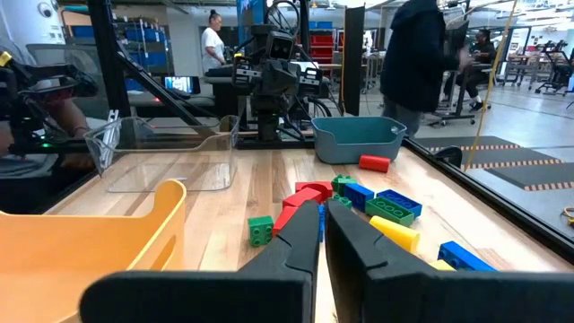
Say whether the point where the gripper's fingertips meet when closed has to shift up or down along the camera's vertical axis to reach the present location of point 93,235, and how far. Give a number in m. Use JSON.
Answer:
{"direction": "down", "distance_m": 0.058}

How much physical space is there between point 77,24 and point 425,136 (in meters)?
4.857

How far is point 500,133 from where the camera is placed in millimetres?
4174

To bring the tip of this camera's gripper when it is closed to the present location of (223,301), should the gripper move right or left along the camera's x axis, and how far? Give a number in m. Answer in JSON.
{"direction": "left", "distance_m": 0.019}

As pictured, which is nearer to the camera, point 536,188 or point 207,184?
point 207,184

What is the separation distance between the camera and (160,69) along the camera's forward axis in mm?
4310

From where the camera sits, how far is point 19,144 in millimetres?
695

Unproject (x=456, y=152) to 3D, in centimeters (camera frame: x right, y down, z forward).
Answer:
(37.4, -2.3, 65.7)

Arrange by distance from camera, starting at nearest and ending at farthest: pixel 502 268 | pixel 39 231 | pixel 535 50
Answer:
1. pixel 39 231
2. pixel 502 268
3. pixel 535 50

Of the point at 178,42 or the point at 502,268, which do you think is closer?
the point at 502,268

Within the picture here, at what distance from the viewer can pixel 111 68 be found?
2.127ft

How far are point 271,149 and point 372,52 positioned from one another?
15.057ft

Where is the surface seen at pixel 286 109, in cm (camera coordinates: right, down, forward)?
(-1.0, -13.3, 72.1)

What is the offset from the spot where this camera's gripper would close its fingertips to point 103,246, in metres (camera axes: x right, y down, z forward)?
(-0.211, 0.071, 0.201)

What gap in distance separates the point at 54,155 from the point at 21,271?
50.0cm

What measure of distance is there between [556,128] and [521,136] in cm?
90.1

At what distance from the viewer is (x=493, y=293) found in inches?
1.36

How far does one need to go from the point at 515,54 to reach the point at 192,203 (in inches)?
254.90

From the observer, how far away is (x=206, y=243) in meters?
0.389

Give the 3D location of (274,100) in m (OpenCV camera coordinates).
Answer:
(-0.038, -0.148, 0.699)

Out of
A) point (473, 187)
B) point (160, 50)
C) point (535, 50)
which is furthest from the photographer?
point (535, 50)

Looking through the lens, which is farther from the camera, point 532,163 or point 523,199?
point 532,163

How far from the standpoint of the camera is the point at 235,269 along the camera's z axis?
343mm

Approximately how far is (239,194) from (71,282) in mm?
266

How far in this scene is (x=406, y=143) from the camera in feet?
2.571

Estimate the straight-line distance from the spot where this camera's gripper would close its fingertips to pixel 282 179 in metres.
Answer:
0.472

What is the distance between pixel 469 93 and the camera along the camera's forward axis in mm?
5095
